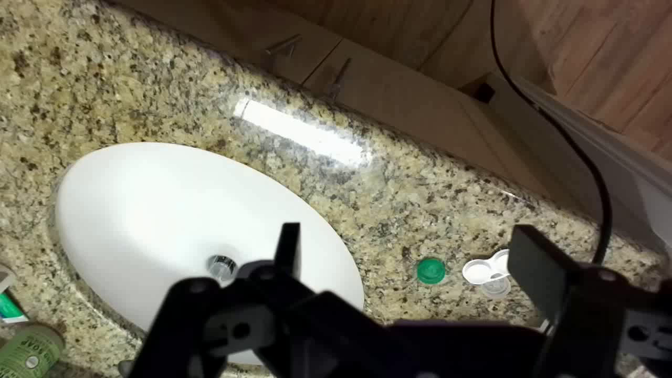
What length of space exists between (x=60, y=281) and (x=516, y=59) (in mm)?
1283

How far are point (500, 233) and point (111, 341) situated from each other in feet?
1.816

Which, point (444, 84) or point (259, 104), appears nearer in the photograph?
point (259, 104)

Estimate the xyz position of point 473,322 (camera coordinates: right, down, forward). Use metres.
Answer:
(0.176, 0.167, 0.493)

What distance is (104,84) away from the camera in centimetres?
39.0

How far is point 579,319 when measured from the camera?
90 mm

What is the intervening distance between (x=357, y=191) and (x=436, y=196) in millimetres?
85

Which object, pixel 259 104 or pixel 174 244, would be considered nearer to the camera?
pixel 259 104

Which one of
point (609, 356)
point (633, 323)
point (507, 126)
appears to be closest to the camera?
point (609, 356)

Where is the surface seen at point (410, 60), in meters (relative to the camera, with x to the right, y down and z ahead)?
(0.237, -0.418, 1.226)

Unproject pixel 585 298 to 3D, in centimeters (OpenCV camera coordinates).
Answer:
(6.3, 2.7, 9.8)

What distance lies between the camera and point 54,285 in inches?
20.56

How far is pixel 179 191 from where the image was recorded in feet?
1.489

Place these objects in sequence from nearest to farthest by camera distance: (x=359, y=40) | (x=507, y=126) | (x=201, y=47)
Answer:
(x=201, y=47), (x=507, y=126), (x=359, y=40)

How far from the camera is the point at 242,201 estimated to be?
449 millimetres

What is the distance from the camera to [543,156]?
723mm

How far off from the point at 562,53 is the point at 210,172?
47.17 inches

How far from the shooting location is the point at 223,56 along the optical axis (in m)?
0.371

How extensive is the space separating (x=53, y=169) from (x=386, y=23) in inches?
39.78

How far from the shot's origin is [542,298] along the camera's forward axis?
13.6 centimetres

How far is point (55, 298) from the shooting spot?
53.4cm

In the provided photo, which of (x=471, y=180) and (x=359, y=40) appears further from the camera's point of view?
(x=359, y=40)

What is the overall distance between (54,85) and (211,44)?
16.7 cm
